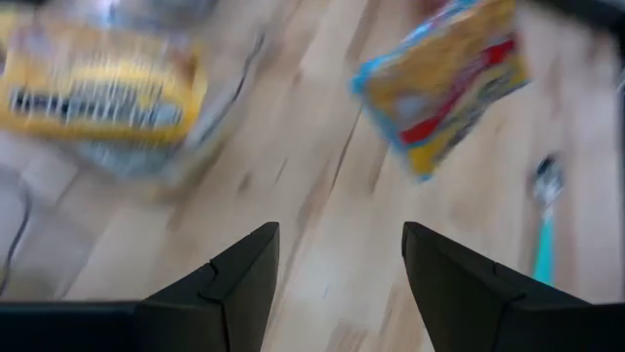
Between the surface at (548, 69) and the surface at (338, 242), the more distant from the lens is the surface at (548, 69).
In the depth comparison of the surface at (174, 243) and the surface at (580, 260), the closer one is the surface at (174, 243).
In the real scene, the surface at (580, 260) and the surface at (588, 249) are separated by 20 millimetres, point to point.
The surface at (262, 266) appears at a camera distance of 82 millimetres.
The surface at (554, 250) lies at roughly 359 millimetres from the camera.
